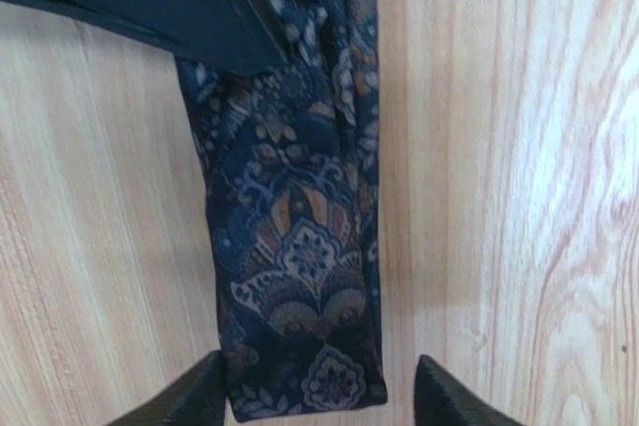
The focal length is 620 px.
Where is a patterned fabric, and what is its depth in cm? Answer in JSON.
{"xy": [286, 120], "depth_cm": 13.1}
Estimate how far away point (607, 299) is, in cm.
15.7
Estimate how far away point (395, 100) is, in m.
0.14
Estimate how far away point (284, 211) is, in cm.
13.4
